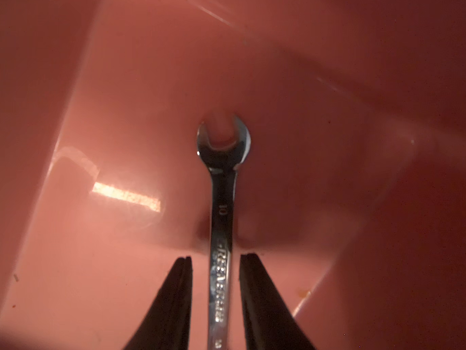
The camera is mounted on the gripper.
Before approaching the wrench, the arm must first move 0.000 metres right and 0.041 metres up.
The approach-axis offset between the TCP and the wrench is 0.022 metres.
